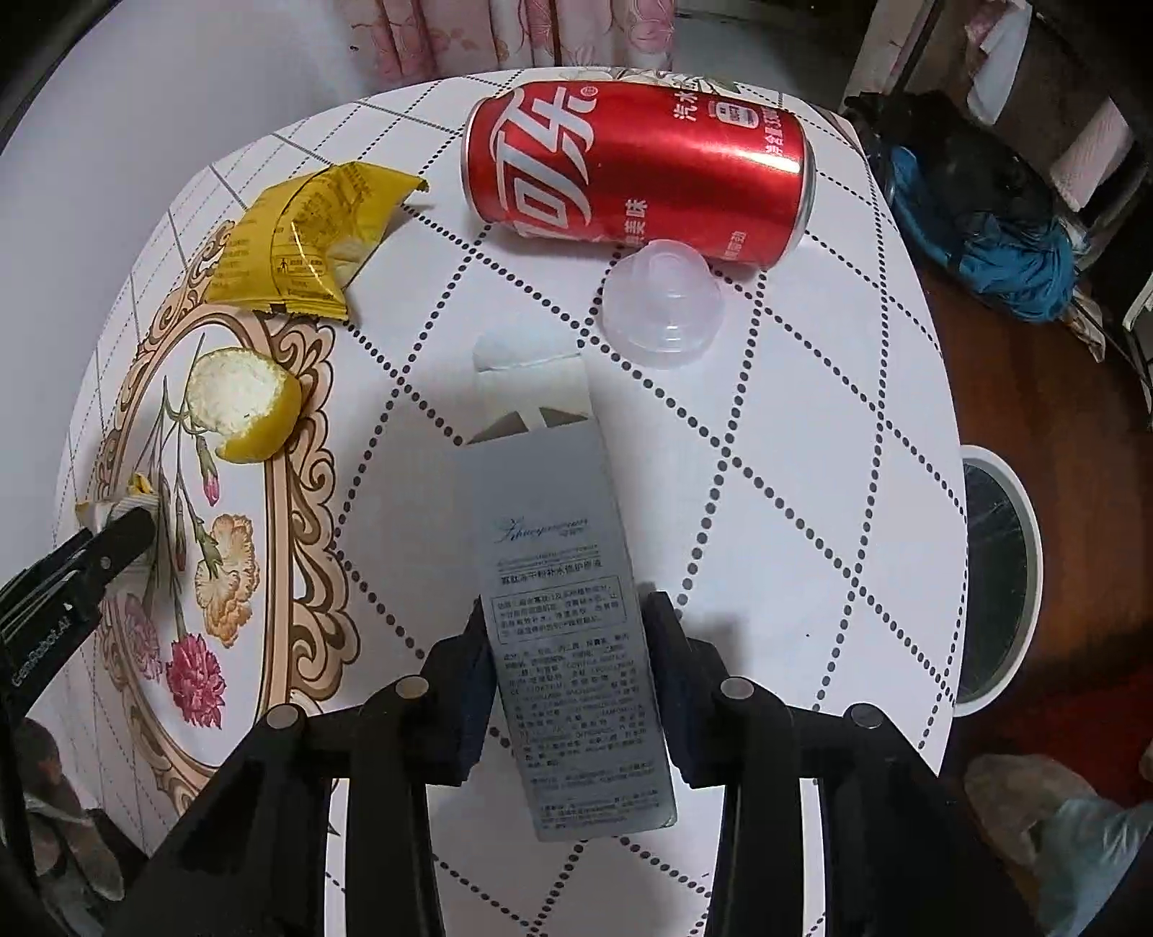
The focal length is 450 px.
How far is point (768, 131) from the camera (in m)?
0.091
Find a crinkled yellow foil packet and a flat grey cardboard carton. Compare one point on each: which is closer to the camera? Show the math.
Crinkled yellow foil packet: at (302, 236), depth ≈ 12.0 cm
Flat grey cardboard carton: at (559, 592), depth ≈ 9.6 cm
Comparison: 9.6 < 12.0
Closer to the camera: flat grey cardboard carton
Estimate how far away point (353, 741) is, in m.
0.062
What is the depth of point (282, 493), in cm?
14.3
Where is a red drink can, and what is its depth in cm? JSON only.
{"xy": [640, 166], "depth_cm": 10.5}
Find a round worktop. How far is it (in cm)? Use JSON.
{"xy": [793, 432], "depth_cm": 13.4}
